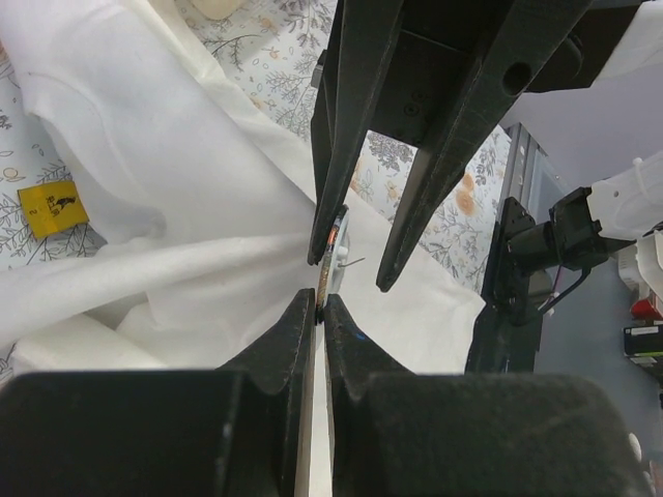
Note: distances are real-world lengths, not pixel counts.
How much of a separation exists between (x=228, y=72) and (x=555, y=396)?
0.425 metres

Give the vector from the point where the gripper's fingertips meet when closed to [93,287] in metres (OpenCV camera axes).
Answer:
(-0.120, 0.001, 0.063)

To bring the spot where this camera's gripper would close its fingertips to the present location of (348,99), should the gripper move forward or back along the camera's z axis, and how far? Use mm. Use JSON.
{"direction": "back", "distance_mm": 18}

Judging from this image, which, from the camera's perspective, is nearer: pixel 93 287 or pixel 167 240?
pixel 93 287

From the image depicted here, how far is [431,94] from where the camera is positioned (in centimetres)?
15.2

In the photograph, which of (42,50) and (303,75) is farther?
(303,75)

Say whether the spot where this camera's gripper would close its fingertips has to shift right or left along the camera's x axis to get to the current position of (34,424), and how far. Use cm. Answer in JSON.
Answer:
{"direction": "left", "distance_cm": 2.1}

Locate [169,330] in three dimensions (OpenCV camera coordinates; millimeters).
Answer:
(-95, 48, 250)

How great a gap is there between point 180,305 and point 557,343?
0.569 meters

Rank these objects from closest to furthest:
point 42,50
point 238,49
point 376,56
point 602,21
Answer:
point 376,56 < point 602,21 < point 42,50 < point 238,49

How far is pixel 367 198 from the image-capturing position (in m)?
0.453

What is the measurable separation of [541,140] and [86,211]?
2.522 ft

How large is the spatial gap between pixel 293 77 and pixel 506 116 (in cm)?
47.6

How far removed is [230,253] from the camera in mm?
217

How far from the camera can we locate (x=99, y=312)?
0.247 m

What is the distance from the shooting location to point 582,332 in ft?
2.129

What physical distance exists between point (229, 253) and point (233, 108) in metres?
0.207

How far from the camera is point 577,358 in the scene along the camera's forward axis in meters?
0.615

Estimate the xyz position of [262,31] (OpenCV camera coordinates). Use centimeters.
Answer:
(-6.7, -24.2, 44.2)

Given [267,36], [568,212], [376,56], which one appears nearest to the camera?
[376,56]

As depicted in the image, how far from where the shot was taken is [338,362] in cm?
8.2

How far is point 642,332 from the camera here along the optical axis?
70.8cm

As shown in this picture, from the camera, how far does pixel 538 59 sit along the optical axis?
0.397ft

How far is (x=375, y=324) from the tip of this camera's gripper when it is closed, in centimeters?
26.2

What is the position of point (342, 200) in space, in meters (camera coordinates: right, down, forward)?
(0.007, -0.018, 0.143)

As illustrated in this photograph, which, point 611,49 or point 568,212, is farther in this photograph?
point 568,212
